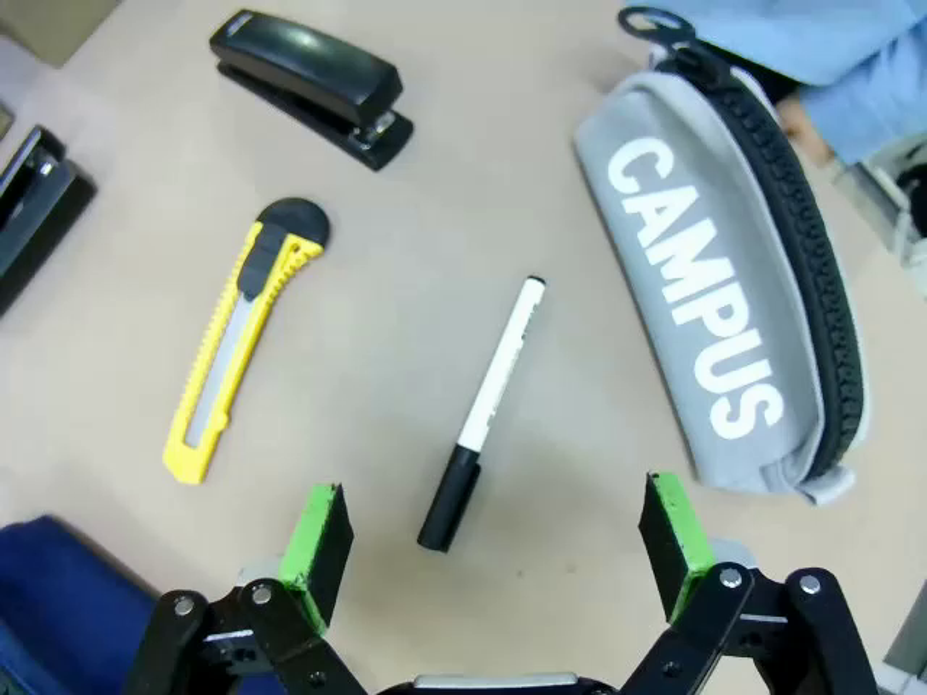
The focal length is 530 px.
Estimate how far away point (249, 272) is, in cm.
23.2
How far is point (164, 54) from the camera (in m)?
0.24
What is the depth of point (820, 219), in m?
0.18
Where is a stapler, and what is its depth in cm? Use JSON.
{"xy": [336, 87], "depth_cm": 20.6}
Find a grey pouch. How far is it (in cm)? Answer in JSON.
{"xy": [703, 196], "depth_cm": 21.6}
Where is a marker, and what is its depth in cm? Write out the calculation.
Position in the image: (461, 471)
Opposite edges: (430, 549), (539, 278)
Span in pixels = √((539 − 430)² + (549 − 278)²) = 292 px
Real span ≈ 13.8 cm
Distance = focal length × real span ÷ span in pixels = 530 × 13.8 ÷ 292 = 25.0 cm
